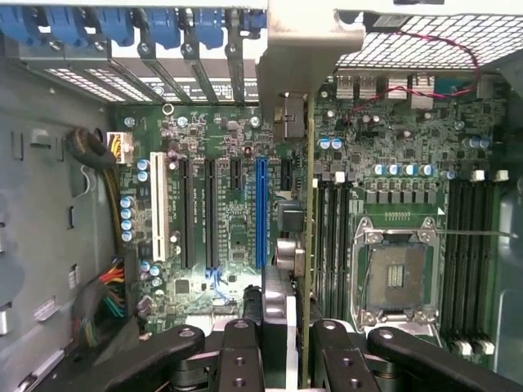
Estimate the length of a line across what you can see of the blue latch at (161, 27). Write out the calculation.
Actual size ≈ 1.2 cm
Edge pixels: (150, 30), (177, 25)
Size in pixels = sqrt((177 - 150)^2 + (30 - 25)^2) = 27 px
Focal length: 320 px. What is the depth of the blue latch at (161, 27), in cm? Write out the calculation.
Depth = focal length * actual size / size in pixels = 320 * 1.2 / 27 = 14.2 cm
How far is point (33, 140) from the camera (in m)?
0.168
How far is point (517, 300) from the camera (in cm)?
25.9
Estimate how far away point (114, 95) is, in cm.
22.3
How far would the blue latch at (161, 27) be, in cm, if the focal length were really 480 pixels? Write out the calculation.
Depth = focal length * actual size / size in pixels = 480 * 1.2 / 27 = 21.3 cm
